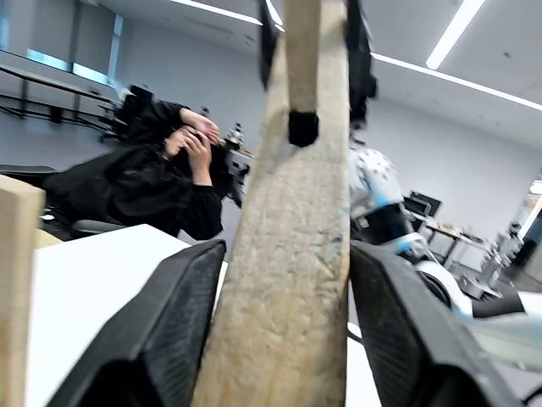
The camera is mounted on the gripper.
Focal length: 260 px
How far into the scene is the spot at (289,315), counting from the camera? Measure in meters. Roughly 0.074m.
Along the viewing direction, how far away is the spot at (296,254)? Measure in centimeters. Roughly 8.1cm.
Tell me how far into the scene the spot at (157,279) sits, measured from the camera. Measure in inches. Roughly 2.6in.
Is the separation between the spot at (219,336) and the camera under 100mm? Yes.
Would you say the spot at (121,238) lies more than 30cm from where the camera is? Yes.
